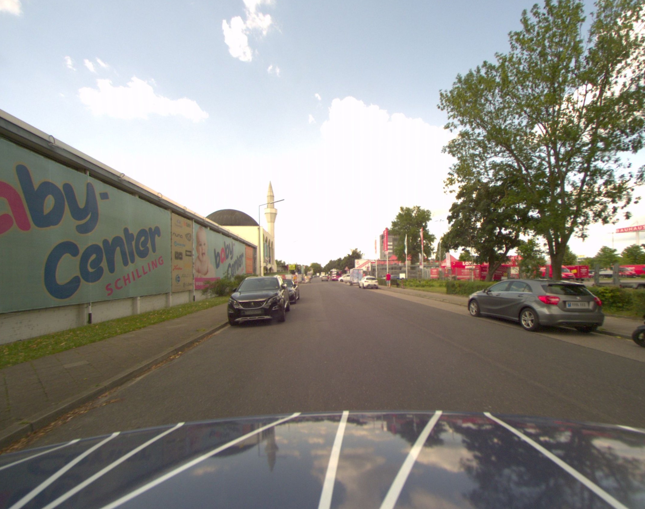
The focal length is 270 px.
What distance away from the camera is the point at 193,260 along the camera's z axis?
2500cm

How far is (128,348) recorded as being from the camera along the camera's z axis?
6.80 meters

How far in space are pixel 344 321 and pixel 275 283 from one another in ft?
9.85

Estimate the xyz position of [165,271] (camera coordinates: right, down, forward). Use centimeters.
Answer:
(-1091, 129, 2048)

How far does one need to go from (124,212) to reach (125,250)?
208cm

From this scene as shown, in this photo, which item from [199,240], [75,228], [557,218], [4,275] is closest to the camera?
[4,275]

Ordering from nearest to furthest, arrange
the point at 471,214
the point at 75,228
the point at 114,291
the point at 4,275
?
the point at 4,275
the point at 75,228
the point at 114,291
the point at 471,214

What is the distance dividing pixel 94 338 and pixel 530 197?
2355 cm

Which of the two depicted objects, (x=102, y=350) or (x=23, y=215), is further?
(x=23, y=215)

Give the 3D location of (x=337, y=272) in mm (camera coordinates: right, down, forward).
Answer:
(4671, 5214, 76489)

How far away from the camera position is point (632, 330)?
270 inches

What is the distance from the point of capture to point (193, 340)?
7602 mm

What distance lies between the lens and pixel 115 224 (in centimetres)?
1579

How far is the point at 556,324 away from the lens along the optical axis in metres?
6.12

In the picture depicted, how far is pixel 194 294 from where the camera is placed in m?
24.8

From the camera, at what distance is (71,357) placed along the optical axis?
20.2 ft

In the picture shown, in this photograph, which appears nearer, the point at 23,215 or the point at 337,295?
the point at 23,215

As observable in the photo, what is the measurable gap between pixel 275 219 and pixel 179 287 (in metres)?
56.9

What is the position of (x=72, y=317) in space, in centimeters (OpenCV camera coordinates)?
(-1108, 289, 1321)

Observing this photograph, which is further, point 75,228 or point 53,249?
point 75,228

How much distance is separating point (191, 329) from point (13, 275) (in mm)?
6977

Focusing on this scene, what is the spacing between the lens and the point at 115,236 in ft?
51.7

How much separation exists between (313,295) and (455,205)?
60.2 ft
